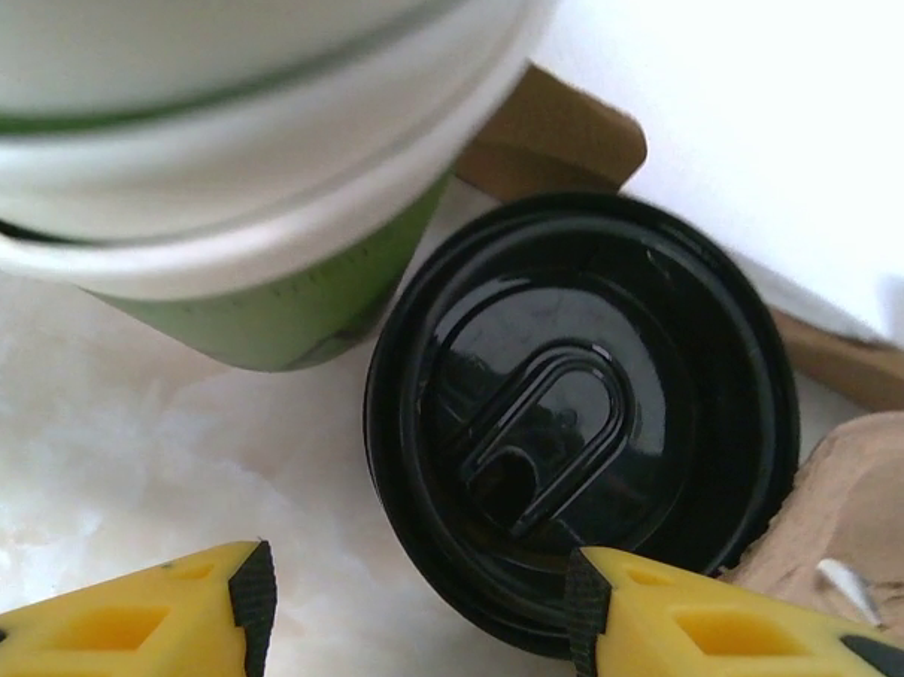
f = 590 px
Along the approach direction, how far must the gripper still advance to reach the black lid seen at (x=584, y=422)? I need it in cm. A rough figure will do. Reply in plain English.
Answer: Only counting the approach direction, the black lid seen at (x=584, y=422) is forward of the fingertip plane by 4 cm.
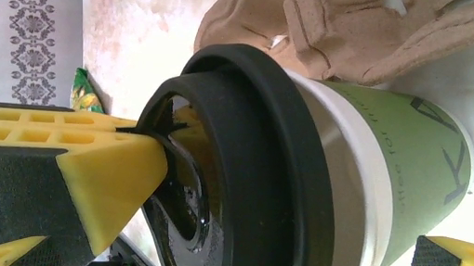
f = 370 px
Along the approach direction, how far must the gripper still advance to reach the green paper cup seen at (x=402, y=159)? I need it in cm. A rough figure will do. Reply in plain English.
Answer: Only counting the approach direction, the green paper cup seen at (x=402, y=159) is forward of the fingertip plane by 2 cm.
